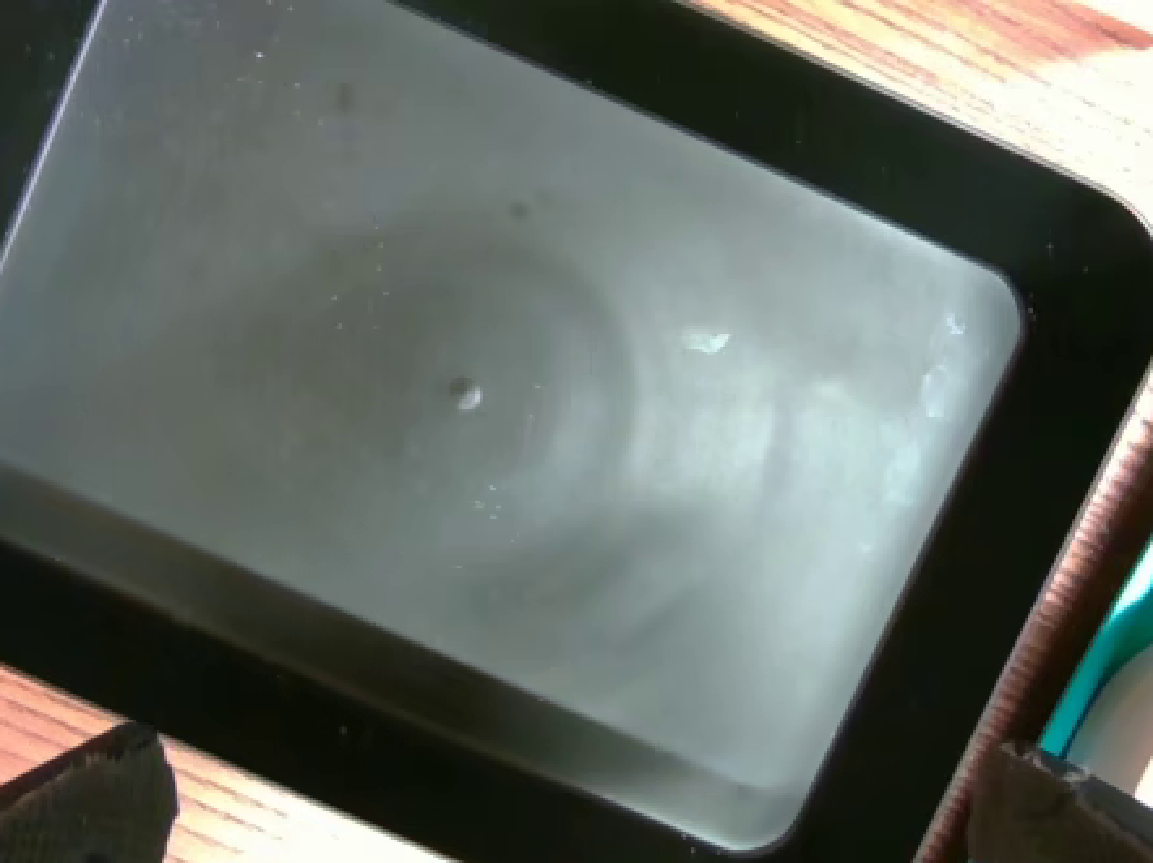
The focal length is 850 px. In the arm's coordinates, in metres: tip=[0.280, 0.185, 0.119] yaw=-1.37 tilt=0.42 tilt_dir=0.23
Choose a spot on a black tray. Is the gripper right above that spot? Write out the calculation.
Black tray: pixel (225, 687)
Going straight down, the gripper lands at: (577, 581)
Error right in the image: about -0.086 m
Error up in the image: about -0.025 m
Image right, in the arm's axes = (cos(yaw), sin(yaw)) = (cos(-1.37), sin(-1.37)) = (0.199, -0.980)
Image up, in the arm's axes = (-sin(yaw), cos(yaw)) = (0.980, 0.199)
Move = error right * image right + error up * image up = -0.086 * (0.199, -0.980) + (-0.025) * (0.980, 0.199) = (-0.042, 0.079) m
Goal = tip + move = (0.280, 0.185) + (-0.042, 0.079) = (0.238, 0.264) m
Distance to move = sqrt((-0.042)^2 + 0.079^2) = 0.089 m
Lined up (within 0.02 m)? 0.089 >= 0.02, so no
